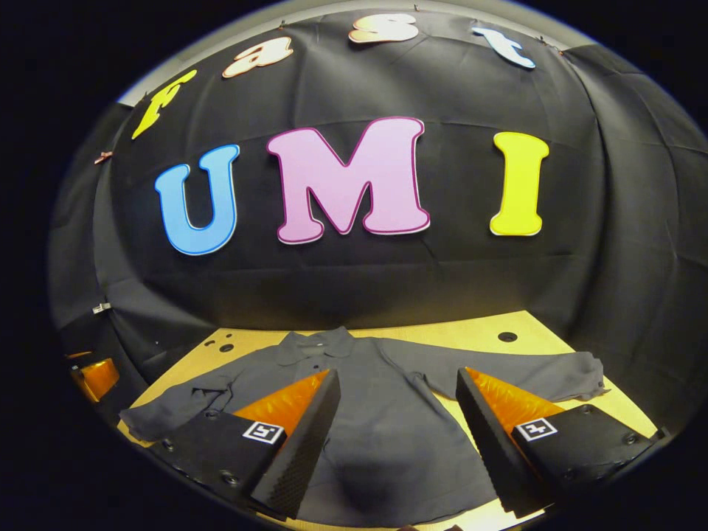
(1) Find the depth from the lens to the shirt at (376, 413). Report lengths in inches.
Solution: 13.9 in
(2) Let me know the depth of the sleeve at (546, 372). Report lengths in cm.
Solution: 33.3 cm
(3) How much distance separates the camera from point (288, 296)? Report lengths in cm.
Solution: 65.0 cm
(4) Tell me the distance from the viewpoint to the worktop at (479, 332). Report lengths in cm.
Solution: 59.3 cm
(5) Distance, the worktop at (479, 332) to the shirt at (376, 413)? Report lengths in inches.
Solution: 16.5 in
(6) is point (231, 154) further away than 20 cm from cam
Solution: yes
